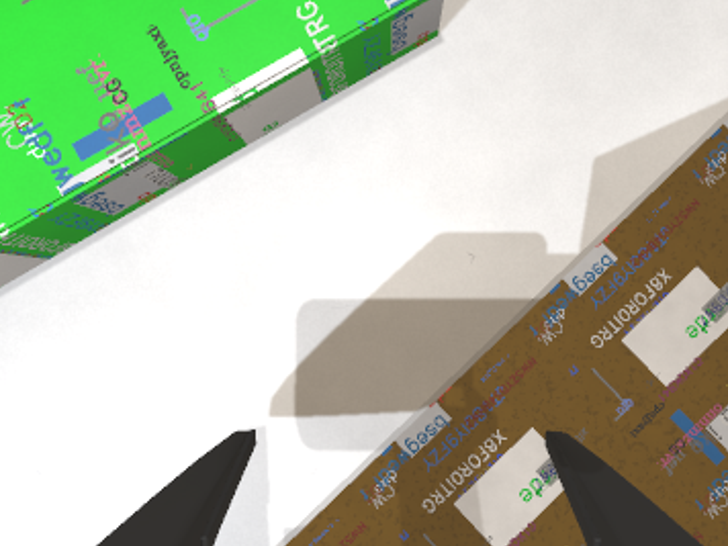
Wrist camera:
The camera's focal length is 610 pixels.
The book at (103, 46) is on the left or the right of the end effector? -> left
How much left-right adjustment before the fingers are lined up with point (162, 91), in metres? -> 0.053 to the left
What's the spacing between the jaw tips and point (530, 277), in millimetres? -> 53
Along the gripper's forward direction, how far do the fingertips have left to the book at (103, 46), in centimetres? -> 1.0
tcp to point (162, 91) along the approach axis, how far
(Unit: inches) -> 0.3
